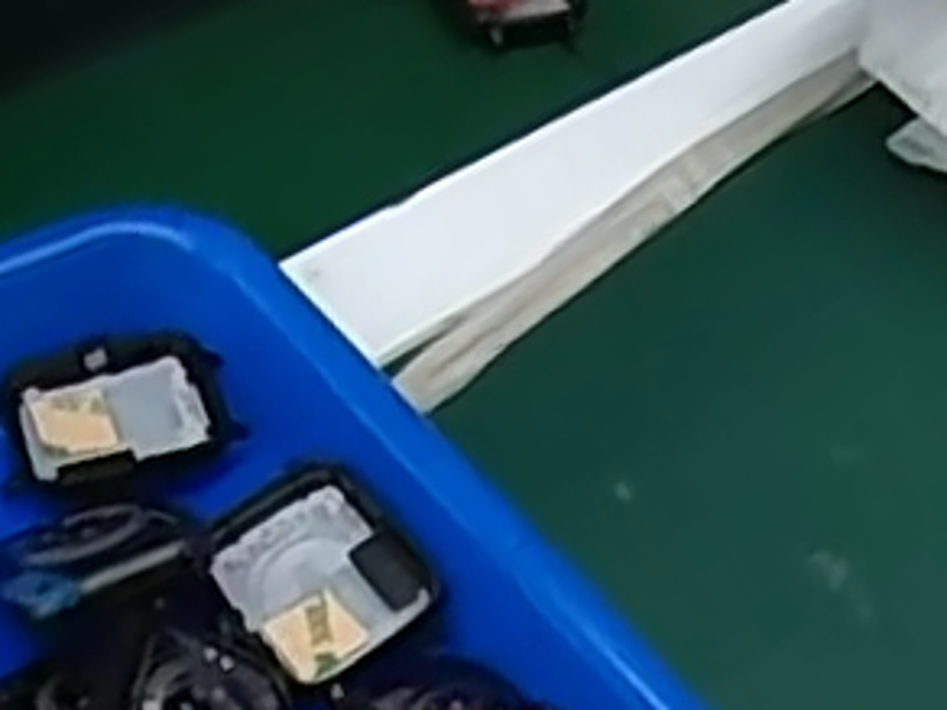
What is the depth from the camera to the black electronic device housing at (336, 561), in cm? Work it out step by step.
Edges: (260, 491), (376, 651)
Physical size across the line of sight ~ 3.8 cm
Apparent size = sqrt((376 - 260)**2 + (651 - 491)**2) = 198 px
Focal length ~ 1890 px
Depth = focal length * physical size / apparent size = 1890 * 3.8 / 198 = 36.3 cm
